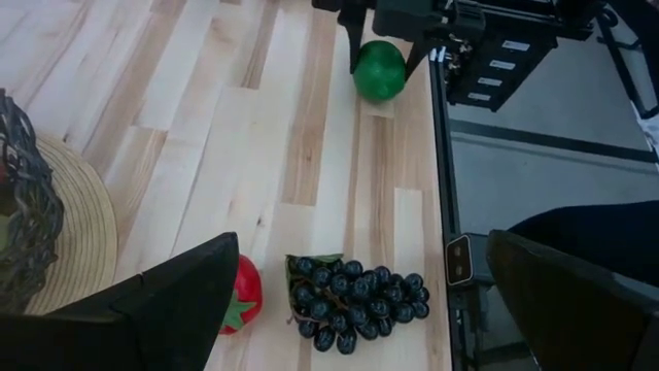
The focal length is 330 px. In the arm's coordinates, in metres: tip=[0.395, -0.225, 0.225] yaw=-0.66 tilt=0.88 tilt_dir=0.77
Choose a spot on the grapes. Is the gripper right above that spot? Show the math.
Grapes: at (350, 303)
Where the gripper would land: (308, 325)
Error right in the image ≈ 0.033 m
Error up in the image ≈ 0.016 m
Image right, in the arm's axes = (cos(yaw), sin(yaw)) = (cos(-0.66), sin(-0.66)) = (0.790, -0.613)
Image up, in the arm's axes = (-sin(yaw), cos(yaw)) = (0.613, 0.790)
Move = error right · image right + error up · image up = 0.033 · (0.790, -0.613) + 0.016 · (0.613, 0.790) = (0.036, -0.008) m
New position = tip + move = (0.395, -0.225) + (0.036, -0.008) = (0.431, -0.233) m
Length of the move = √(0.036² + (-0.008)²) = 0.037 m
Lined up (within 0.02 m)? 0.037 ≥ 0.02, so no
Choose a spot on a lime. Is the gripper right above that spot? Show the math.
Lime: at (380, 82)
Where the gripper would land: (308, 325)
Error right in the image ≈ 0.075 m
Error up in the image ≈ 0.271 m
Image right, in the arm's axes = (cos(yaw), sin(yaw)) = (cos(-0.66), sin(-0.66)) = (0.790, -0.613)
Image up, in the arm's axes = (-sin(yaw), cos(yaw)) = (0.613, 0.790)
Move = error right · image right + error up · image up = 0.075 · (0.790, -0.613) + 0.271 · (0.613, 0.790) = (0.225, 0.168) m
New position = tip + move = (0.395, -0.225) + (0.225, 0.168) = (0.620, -0.057) m
Length of the move = √(0.225² + 0.168²) = 0.281 m
Lined up (within 0.02 m)? 0.281 ≥ 0.02, so no
